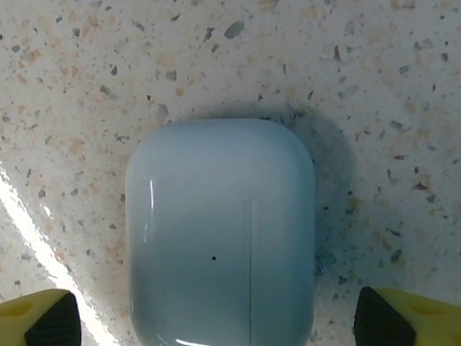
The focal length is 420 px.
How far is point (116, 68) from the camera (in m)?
0.113
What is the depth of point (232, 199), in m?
0.092
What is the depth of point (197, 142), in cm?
9.5
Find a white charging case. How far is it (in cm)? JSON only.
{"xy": [220, 190], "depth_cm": 9.3}
